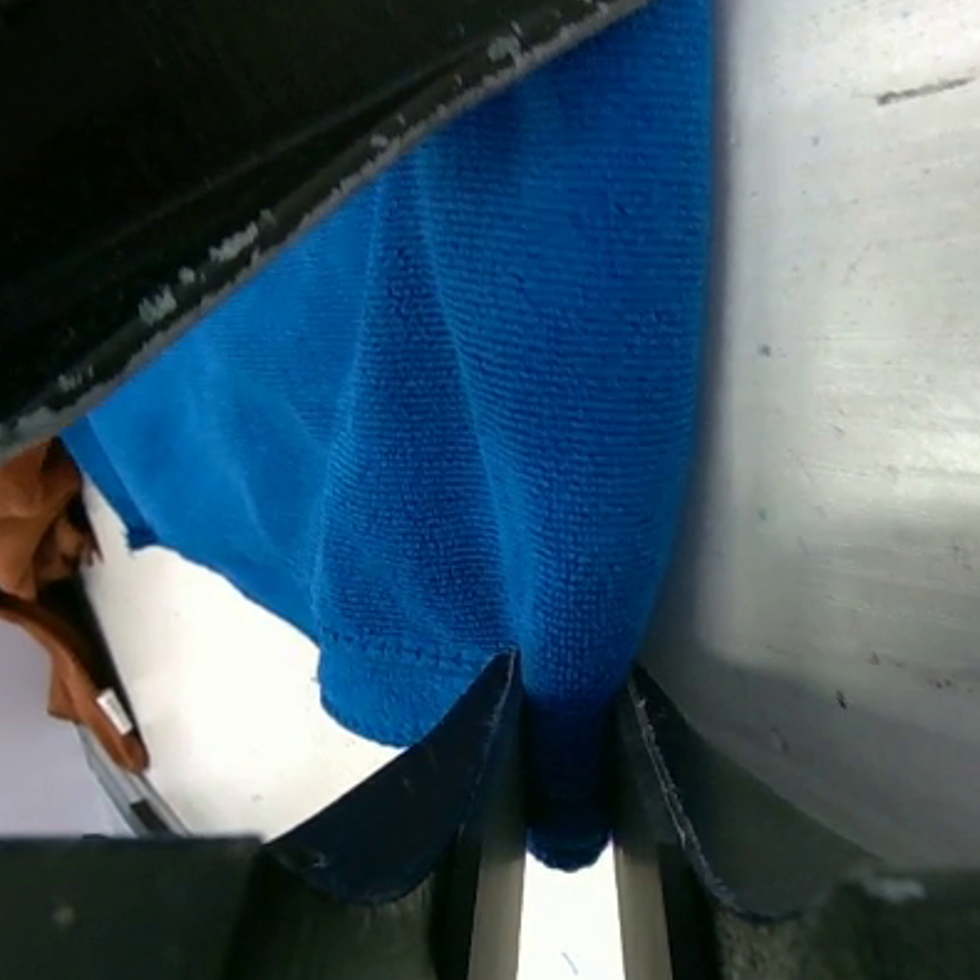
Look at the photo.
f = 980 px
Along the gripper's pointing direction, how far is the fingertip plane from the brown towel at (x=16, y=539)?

approximately 23.2 centimetres

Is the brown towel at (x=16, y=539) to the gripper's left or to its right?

left

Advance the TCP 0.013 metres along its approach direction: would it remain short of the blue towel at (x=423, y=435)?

yes

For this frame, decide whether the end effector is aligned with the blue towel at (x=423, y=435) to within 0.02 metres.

no

